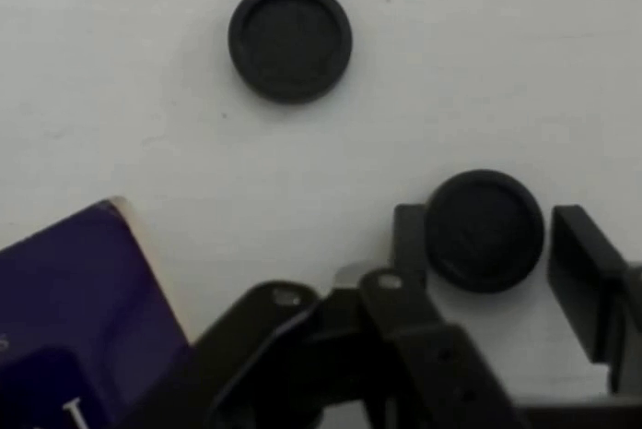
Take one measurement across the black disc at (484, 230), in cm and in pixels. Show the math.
True size ≈ 3.0 cm
Edges: (484, 170), (484, 292)
Apparent size = 292 − 170 = 122 px
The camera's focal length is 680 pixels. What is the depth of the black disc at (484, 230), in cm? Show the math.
Depth = focal length × true size / apparent size = 680 × 3.0 / 122 = 16.7 cm
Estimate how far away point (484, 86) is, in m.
0.18
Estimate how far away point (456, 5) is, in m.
0.18
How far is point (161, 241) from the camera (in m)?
0.17
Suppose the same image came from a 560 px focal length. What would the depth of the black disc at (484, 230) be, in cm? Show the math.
Depth = focal length × true size / apparent size = 560 × 3.0 / 122 = 13.8 cm
